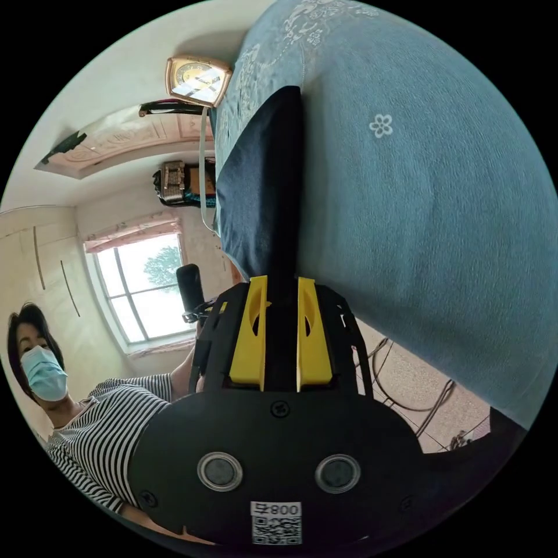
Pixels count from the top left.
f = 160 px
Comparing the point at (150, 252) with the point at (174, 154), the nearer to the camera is the point at (174, 154).
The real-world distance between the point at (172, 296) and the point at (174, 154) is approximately 2.96 metres.
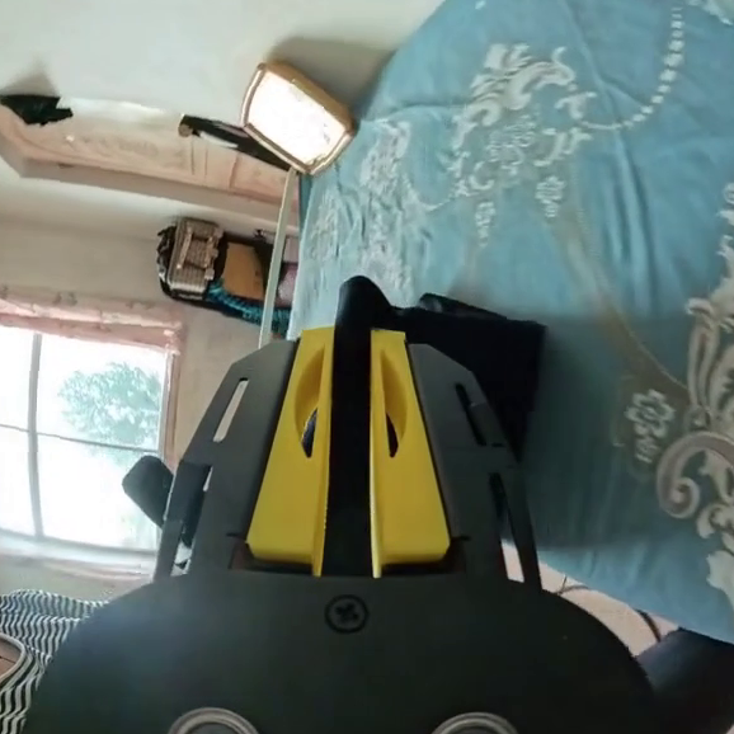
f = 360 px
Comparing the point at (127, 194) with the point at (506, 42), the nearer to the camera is the point at (506, 42).
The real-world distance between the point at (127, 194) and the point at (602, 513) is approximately 2.81 metres.
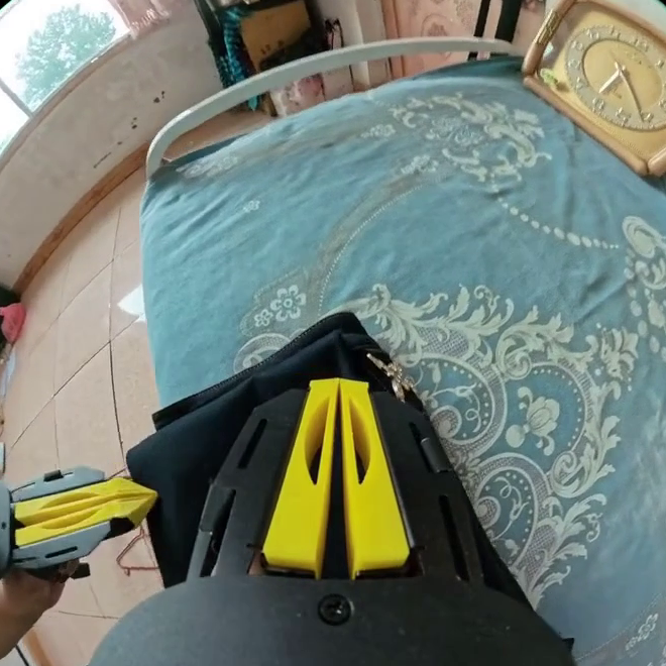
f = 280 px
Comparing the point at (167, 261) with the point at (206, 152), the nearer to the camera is the point at (167, 261).
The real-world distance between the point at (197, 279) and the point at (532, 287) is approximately 0.42 metres.
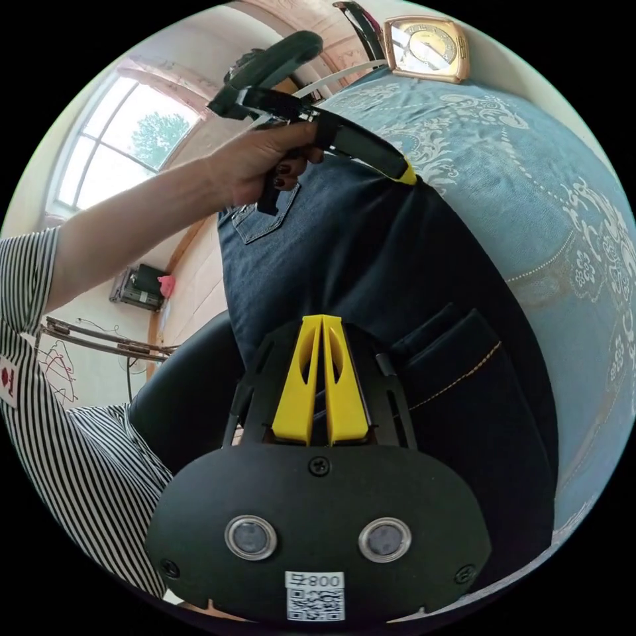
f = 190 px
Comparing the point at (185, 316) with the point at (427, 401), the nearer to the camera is the point at (427, 401).
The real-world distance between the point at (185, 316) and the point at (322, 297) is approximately 2.54 metres.
